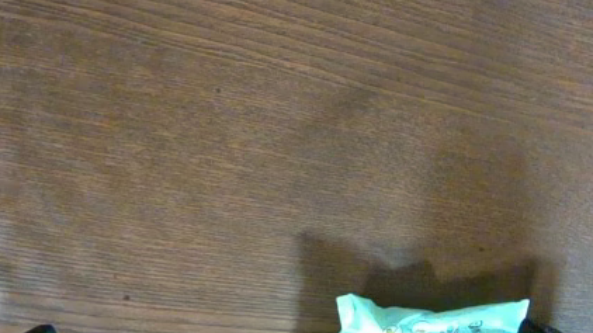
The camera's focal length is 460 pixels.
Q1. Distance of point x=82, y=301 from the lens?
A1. Roughly 0.249 m.

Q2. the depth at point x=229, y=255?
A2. Roughly 0.259 m.

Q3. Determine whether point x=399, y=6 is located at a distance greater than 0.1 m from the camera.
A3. Yes.

